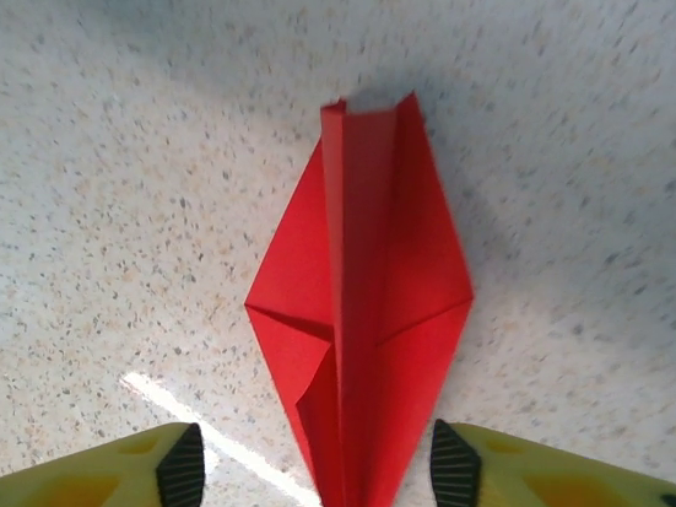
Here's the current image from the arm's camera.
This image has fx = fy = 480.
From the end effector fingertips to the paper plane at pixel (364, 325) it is 101 millimeters.
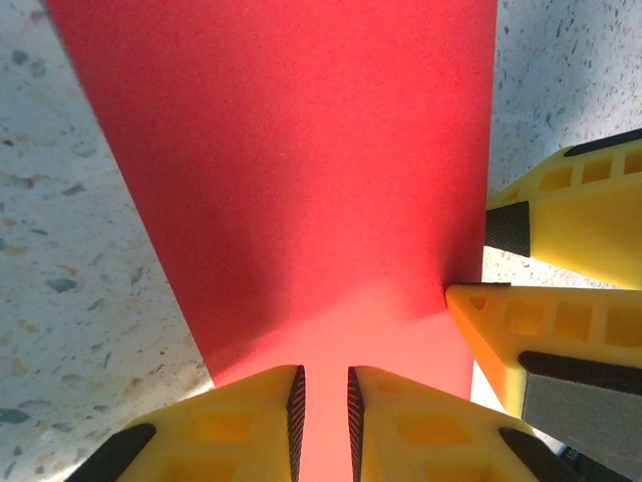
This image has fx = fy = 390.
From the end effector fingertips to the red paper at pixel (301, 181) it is 49 millimeters.
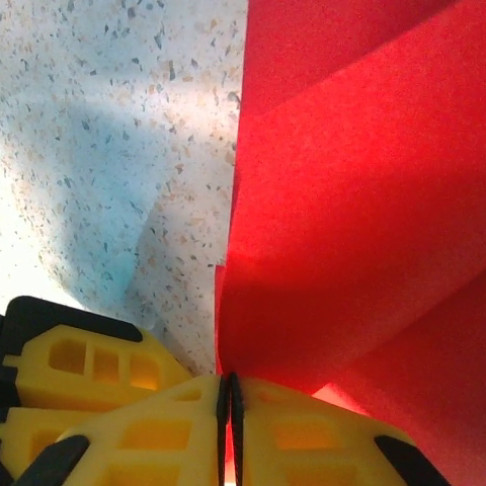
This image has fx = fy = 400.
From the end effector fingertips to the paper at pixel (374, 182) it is 57 millimeters.
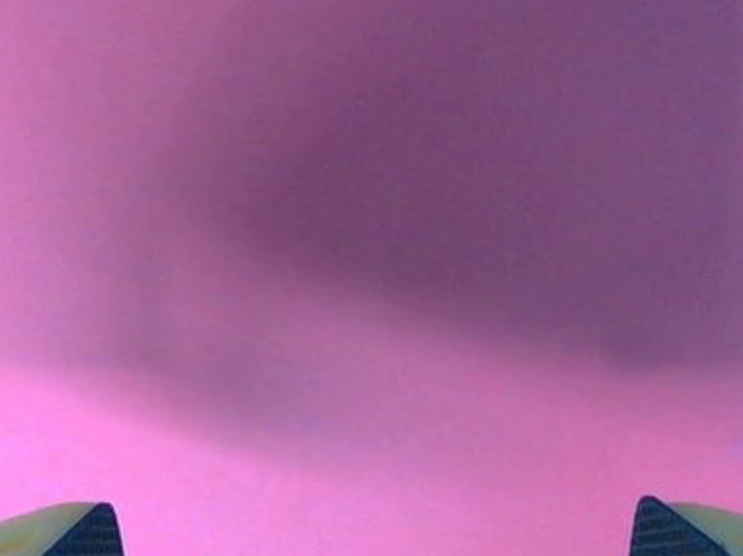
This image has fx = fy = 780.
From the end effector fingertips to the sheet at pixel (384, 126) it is 55 millimeters.
